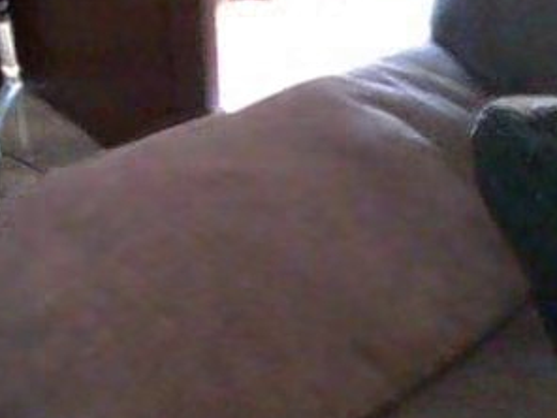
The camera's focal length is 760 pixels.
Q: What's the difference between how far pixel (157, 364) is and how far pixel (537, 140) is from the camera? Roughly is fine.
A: 352mm
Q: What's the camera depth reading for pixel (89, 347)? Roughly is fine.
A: 437mm
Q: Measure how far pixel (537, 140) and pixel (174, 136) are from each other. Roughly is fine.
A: 528mm
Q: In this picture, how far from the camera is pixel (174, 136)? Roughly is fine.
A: 606mm
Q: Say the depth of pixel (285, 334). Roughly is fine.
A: 493mm
